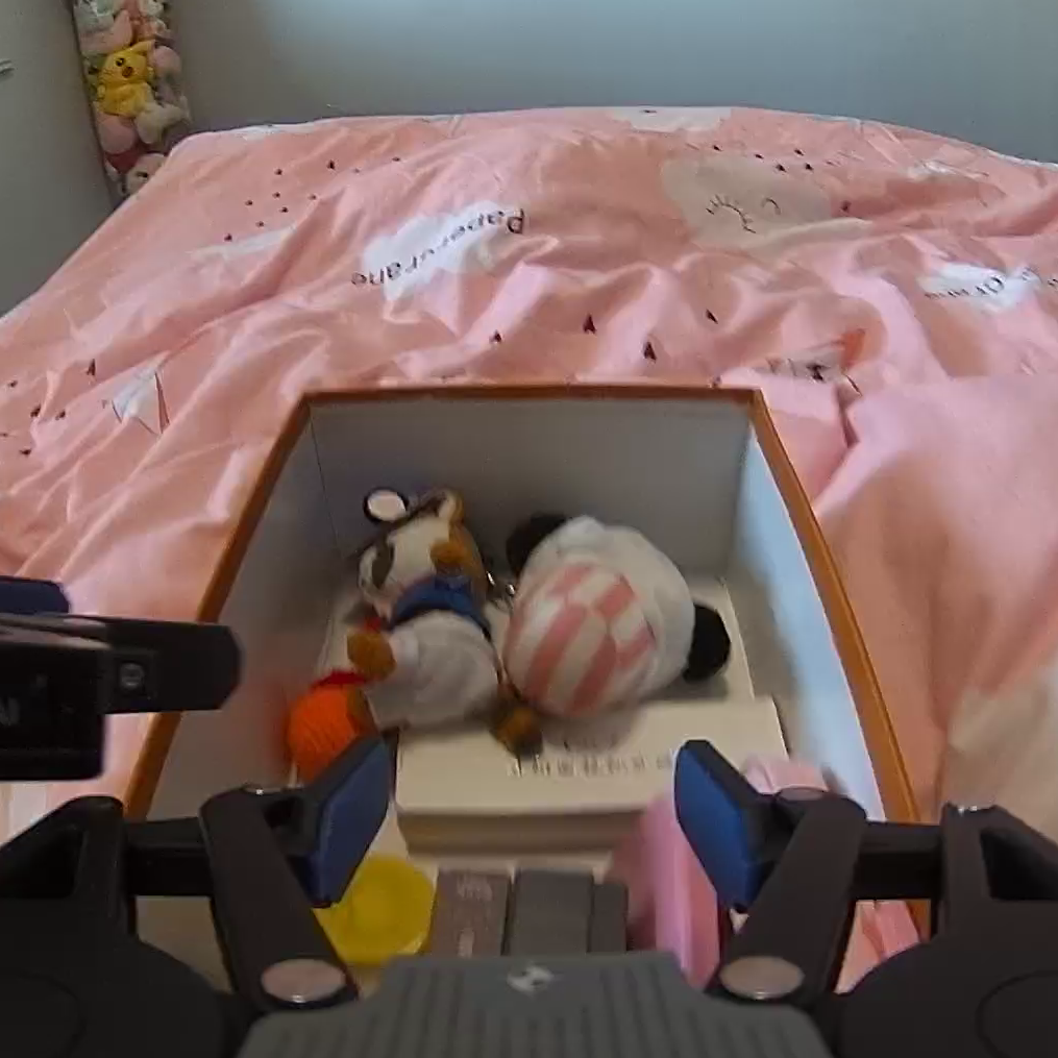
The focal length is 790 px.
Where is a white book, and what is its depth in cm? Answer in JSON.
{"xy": [463, 790], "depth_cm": 29.5}
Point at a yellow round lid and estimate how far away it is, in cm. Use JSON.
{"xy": [382, 917], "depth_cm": 26.2}
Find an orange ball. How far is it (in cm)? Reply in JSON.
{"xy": [324, 724], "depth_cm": 30.2}
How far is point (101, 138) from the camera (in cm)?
165.5
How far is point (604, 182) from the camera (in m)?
0.687
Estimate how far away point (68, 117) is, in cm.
155.4
